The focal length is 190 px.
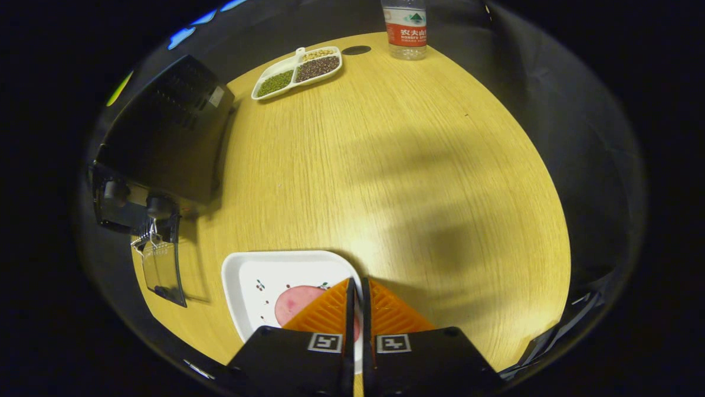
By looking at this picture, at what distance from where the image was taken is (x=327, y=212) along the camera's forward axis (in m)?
0.167

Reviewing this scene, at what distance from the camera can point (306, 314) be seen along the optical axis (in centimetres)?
8.6

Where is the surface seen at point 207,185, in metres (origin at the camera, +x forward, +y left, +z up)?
(0.195, 0.191, 0.021)

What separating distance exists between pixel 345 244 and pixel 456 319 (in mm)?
123

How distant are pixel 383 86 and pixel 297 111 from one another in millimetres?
122

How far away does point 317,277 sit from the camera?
0.485 ft

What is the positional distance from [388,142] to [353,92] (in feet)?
0.368

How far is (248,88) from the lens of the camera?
0.313m

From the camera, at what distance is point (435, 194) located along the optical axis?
0.148 m

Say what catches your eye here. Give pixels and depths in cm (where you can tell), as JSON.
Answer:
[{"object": "water bottle", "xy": [404, 23]}, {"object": "wooden table", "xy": [406, 165], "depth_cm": 16.4}]

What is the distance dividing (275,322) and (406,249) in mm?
159

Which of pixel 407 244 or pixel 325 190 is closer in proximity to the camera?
pixel 407 244

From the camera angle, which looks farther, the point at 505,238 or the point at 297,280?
the point at 297,280

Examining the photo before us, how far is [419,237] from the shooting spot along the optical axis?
140 mm

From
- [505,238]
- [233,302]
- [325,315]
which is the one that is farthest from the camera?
[233,302]

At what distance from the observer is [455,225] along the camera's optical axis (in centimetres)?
13.5

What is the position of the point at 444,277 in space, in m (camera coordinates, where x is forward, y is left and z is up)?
(0.123, -0.071, -0.070)

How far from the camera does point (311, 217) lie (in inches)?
6.66
